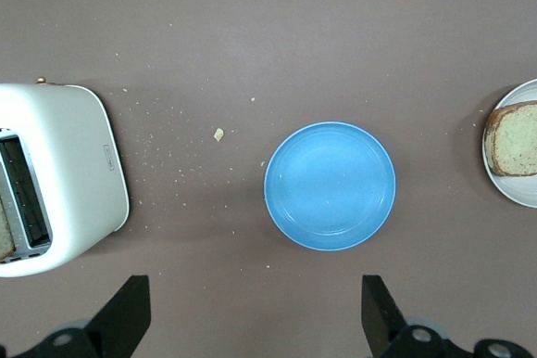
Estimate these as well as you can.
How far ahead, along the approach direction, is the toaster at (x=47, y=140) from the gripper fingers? approx. 23.9 cm
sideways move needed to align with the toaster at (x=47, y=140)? left by 25.0 cm
